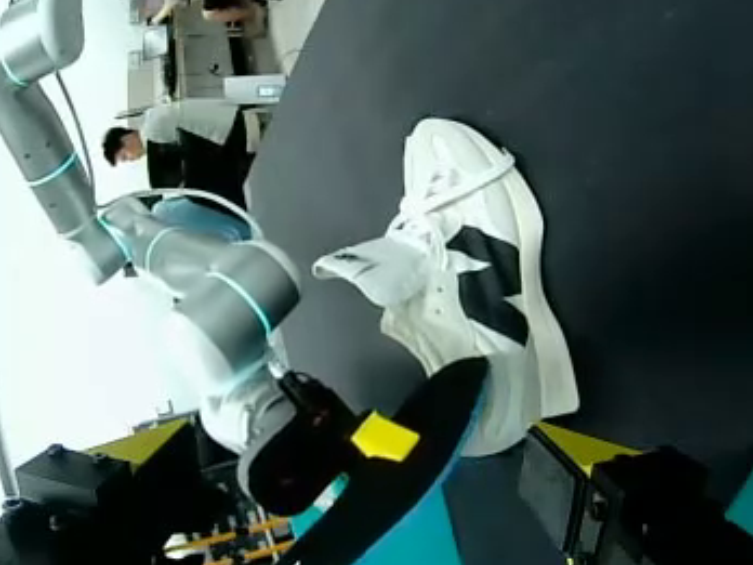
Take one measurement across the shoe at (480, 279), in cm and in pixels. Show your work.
Physical size ≈ 14.5 cm
Opposite edges: (403, 345), (542, 228)
Apparent size = sqrt((542 - 403)^2 + (345 - 228)^2) = 182 px
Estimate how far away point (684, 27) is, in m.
0.204
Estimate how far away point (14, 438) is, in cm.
237.9
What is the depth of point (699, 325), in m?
0.231
